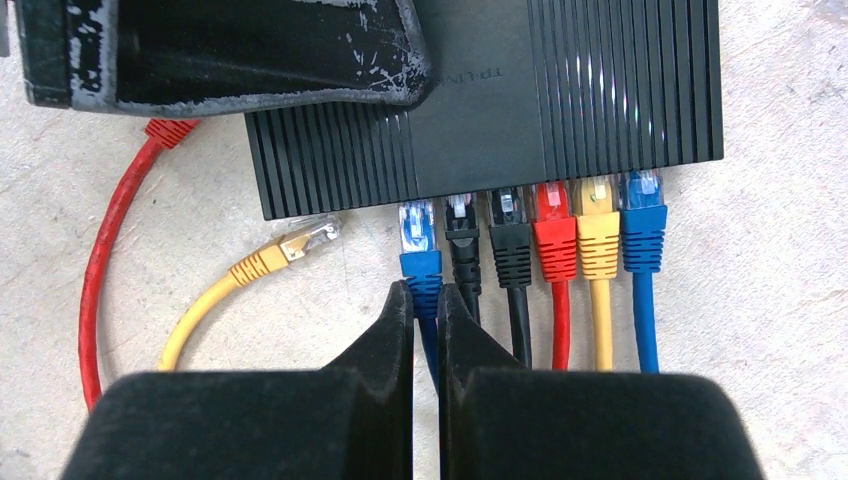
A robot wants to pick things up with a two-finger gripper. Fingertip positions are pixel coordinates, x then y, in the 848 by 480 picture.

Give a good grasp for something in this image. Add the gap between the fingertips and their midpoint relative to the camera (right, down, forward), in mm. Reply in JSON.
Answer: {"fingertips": [[215, 240], [269, 311]], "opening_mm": 34, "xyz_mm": [-74, 12, 169]}

